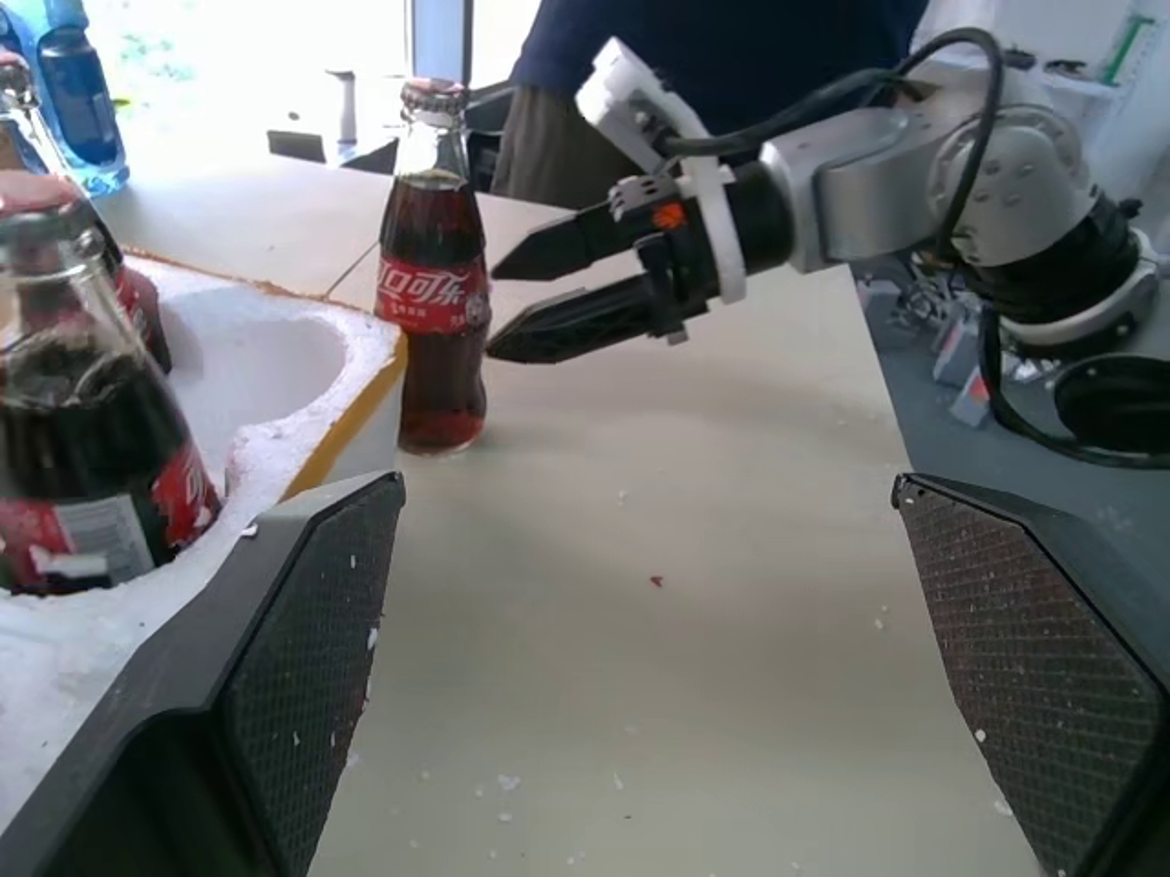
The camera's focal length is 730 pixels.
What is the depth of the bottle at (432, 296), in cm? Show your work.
Real size ≈ 17.4 cm
Edge pixels: (432, 81), (432, 454)
Size in the image = 454 − 81 = 373 px
Distance from the camera = focal length × real size ÷ size in the image = 730 × 17.4 ÷ 373 = 34.1 cm
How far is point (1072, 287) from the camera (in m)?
0.312
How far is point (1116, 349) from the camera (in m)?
0.320
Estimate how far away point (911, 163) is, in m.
0.288
